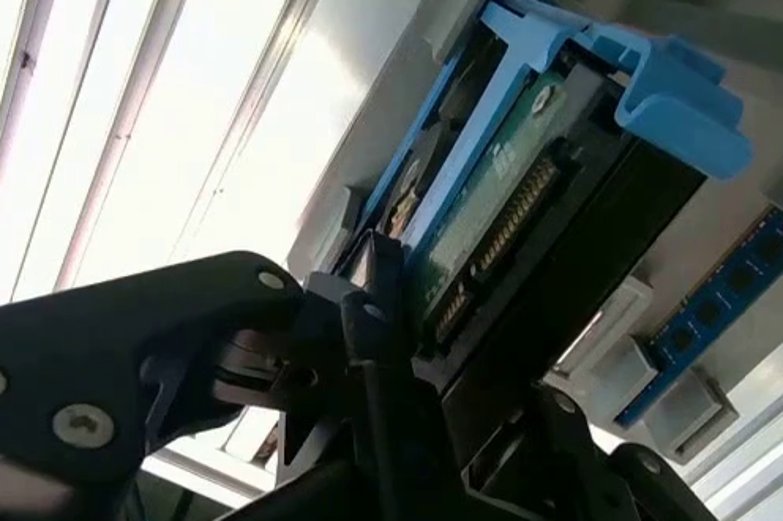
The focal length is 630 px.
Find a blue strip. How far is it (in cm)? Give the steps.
Position in the image: (779, 237)
Endpoints: (707, 280), (741, 314)
Size in pixels = √((741 - 707)² + (314 - 280)²) = 48 px
Physical size ≈ 1.9 cm
Distance = focal length · physical size / size in pixels = 630 · 1.9 / 48 = 24.9 cm
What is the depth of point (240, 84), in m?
0.233
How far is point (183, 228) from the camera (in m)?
0.265
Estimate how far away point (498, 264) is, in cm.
11.5
